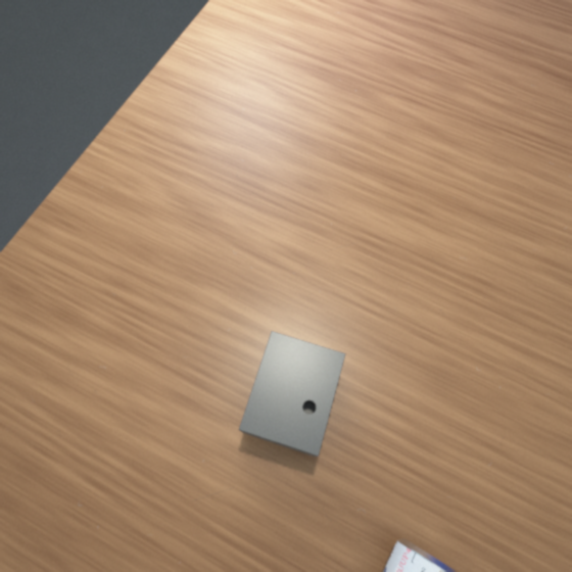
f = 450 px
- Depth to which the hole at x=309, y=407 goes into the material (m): 0.022
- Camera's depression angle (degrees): 69
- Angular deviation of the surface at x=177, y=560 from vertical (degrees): 90
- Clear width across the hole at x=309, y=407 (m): 0.012
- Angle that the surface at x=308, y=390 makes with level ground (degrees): 0
